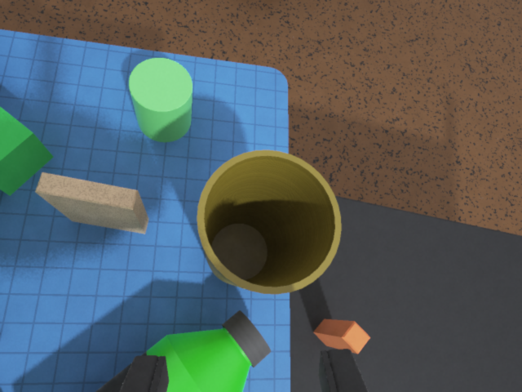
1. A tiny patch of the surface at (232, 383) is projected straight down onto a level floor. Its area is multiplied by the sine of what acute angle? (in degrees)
47
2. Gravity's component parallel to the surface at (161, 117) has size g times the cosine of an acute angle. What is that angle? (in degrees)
0
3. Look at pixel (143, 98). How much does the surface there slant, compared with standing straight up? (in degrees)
90
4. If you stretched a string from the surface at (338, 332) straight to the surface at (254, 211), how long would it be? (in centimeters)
8.9
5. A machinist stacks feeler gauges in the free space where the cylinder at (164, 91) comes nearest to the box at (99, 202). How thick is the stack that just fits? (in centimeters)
5.9
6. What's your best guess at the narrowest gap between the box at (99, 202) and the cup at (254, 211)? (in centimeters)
3.6
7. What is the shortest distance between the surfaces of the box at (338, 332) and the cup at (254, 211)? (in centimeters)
4.8
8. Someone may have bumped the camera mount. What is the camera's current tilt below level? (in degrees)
70
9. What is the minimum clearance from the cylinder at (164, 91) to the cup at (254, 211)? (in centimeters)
6.8
